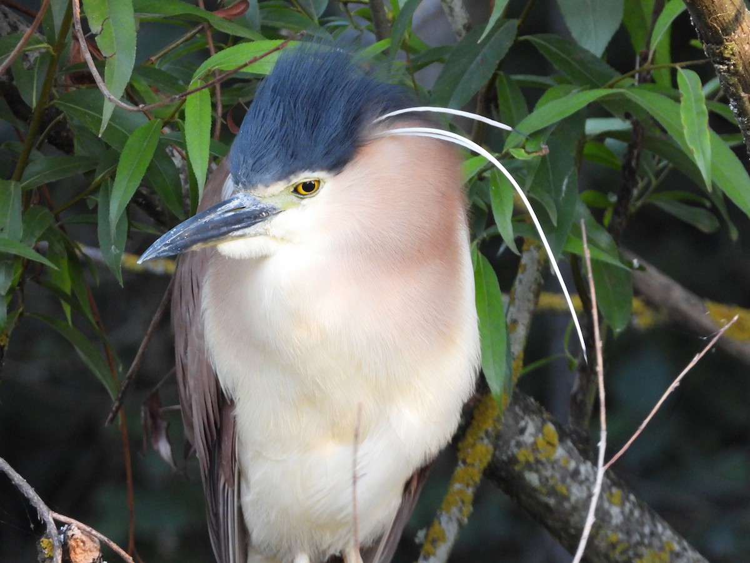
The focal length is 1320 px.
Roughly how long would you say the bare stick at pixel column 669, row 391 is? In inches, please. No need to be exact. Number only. 4
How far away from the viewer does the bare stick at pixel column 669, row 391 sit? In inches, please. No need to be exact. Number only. 23
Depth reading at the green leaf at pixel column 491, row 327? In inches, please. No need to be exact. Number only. 28
